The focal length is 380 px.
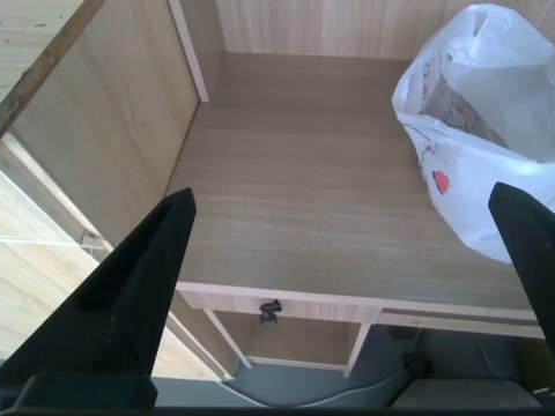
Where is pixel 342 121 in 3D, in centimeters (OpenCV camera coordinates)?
(10.4, -13.6, 61.3)

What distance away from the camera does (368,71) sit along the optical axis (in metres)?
0.684

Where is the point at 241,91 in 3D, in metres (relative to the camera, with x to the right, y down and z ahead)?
(-0.062, -0.196, 0.663)

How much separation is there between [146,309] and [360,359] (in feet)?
3.499

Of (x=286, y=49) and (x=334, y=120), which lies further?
(x=286, y=49)

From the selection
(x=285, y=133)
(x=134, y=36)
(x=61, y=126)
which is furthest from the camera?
(x=285, y=133)

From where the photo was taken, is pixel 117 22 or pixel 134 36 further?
pixel 134 36

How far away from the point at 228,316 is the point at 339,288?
0.372 meters

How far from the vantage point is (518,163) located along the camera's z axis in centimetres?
35.8

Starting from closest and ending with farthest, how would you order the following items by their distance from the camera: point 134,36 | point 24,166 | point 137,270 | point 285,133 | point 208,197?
point 137,270, point 24,166, point 134,36, point 208,197, point 285,133

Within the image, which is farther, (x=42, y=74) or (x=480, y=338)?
(x=480, y=338)

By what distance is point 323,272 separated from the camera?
465 millimetres

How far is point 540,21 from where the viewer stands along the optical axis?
1.950 feet

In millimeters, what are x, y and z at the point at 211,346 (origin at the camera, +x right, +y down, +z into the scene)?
(-137, 287, 800)

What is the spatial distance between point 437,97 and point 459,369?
2.572ft

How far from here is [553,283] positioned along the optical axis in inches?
3.60

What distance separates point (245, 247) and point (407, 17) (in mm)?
464

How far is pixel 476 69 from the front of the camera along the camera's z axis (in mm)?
579

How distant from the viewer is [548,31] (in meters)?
0.604

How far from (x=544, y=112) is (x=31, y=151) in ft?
1.851

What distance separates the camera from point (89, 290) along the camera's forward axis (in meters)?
0.088

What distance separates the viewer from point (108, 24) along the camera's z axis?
39.3cm

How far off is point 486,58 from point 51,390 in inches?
26.05
